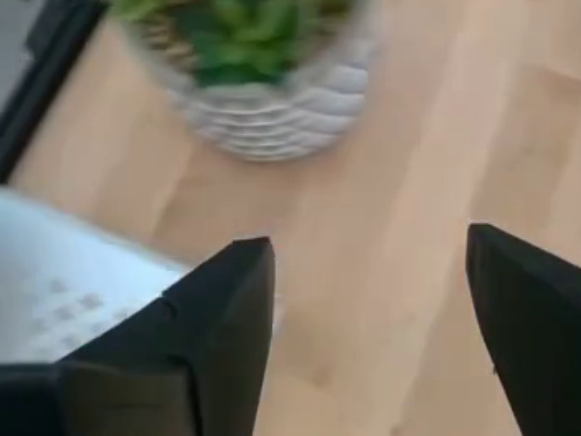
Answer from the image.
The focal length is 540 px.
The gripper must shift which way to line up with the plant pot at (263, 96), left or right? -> left
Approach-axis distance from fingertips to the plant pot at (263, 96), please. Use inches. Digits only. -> 5.6
